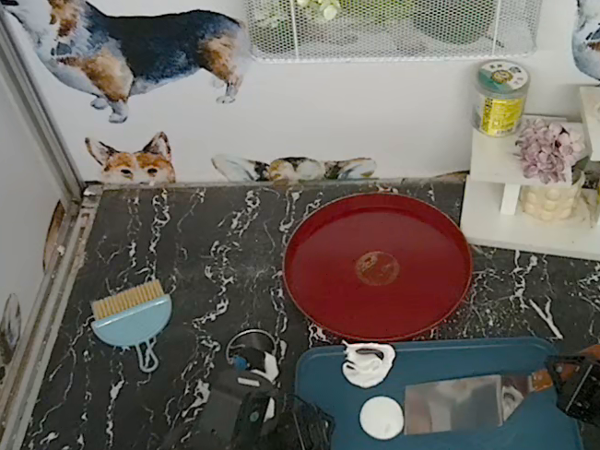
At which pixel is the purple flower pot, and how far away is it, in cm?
(553, 155), 96.7 cm
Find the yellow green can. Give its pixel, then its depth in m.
(500, 88), 1.025 m
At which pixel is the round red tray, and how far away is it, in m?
(377, 266), 1.119 m
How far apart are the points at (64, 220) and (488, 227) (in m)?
0.762
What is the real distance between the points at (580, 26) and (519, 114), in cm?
16.1
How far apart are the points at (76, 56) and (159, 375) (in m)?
0.509
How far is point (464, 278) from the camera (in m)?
1.081
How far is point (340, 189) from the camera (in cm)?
123.7
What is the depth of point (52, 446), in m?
0.927
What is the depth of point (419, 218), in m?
1.195
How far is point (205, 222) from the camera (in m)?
1.191
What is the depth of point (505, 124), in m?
1.062
